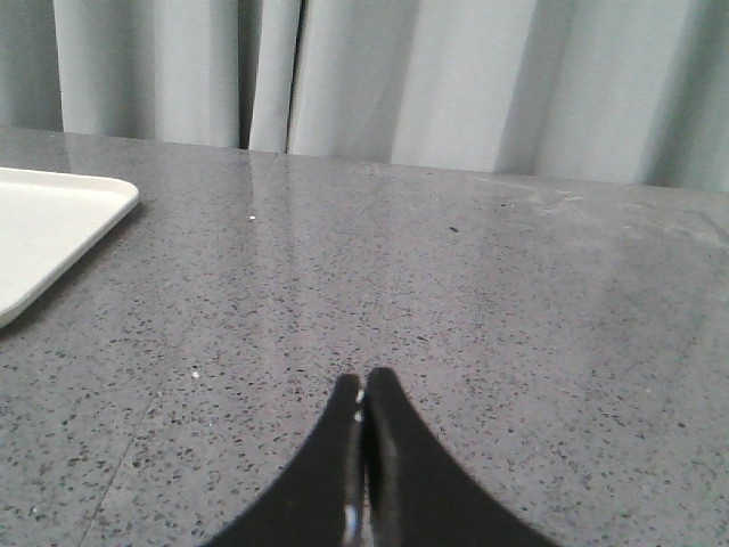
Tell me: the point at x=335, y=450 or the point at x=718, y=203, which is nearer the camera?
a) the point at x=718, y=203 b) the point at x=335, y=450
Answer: b)
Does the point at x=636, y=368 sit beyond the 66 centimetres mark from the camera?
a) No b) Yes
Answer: a)
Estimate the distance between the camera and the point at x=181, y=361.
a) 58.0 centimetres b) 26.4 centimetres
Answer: b)
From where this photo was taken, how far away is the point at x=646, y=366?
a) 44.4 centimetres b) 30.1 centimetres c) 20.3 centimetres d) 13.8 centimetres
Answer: b)
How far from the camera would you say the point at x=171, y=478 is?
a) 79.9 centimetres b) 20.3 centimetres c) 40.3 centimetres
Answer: b)
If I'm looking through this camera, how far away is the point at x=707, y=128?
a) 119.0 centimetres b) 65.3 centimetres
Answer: b)
